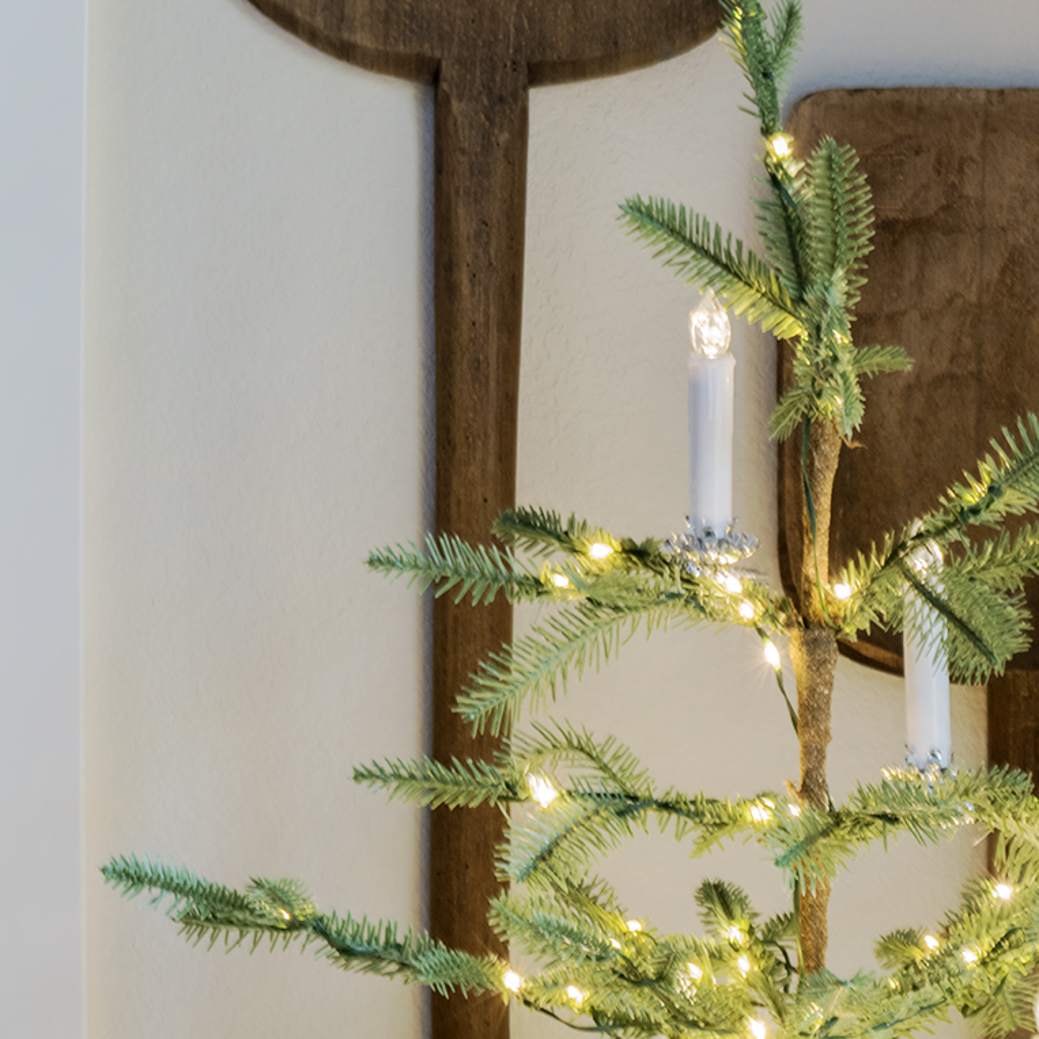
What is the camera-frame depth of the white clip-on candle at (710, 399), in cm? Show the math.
Opposite edges: (711, 291), (706, 532)
Real size parallel to the image plane ≈ 9.8 cm
Apparent size = √((711 - 706)² + (532 - 291)²) = 241 px
Focal length ≈ 5860 px
Depth = focal length × real size / apparent size = 5860 × 9.8 / 241 = 238.3 cm
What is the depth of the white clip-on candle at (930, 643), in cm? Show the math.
Opposite edges: (922, 547), (929, 770)
Real size parallel to the image plane ≈ 9.2 cm
Apparent size = √((929 - 922)² + (770 - 547)²) = 223 px
Depth = focal length × real size / apparent size = 5860 × 9.2 / 223 = 241.8 cm
